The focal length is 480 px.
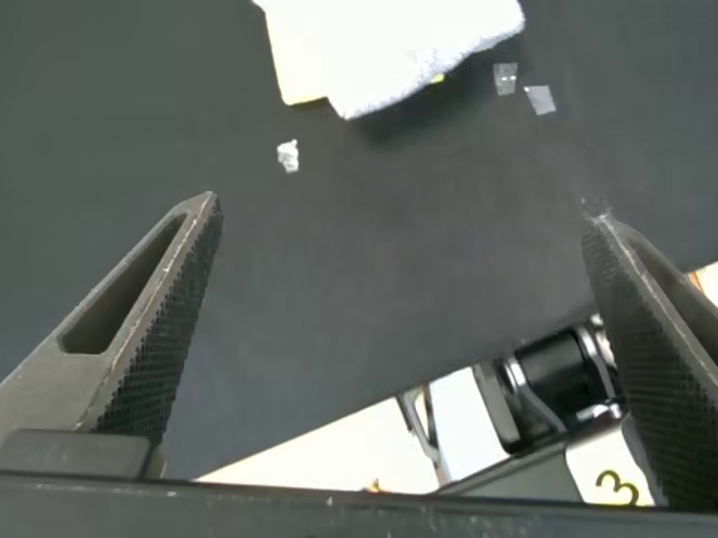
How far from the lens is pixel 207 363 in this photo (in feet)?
1.377

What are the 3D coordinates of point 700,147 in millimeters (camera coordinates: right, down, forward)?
(308, -110, 432)

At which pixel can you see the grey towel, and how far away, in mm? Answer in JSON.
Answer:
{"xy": [404, 45], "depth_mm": 375}

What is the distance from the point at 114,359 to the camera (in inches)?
3.01

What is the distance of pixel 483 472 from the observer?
40.2 cm

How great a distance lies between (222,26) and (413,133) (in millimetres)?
200

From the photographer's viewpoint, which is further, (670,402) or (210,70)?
(210,70)

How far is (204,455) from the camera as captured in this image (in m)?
0.416

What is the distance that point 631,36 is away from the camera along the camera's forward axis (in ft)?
1.422

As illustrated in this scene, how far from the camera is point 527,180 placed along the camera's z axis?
0.430 meters

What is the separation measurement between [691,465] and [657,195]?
42.1 cm

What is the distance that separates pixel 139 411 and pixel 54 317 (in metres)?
0.410

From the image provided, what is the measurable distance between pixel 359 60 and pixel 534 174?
0.182 m

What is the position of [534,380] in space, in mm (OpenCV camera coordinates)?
(155, 98, 427)

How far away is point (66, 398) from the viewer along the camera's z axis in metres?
0.069

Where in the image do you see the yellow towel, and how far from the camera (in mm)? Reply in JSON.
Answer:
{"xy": [299, 67], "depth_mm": 411}

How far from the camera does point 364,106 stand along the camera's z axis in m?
0.388

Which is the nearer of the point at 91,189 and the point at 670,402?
the point at 670,402
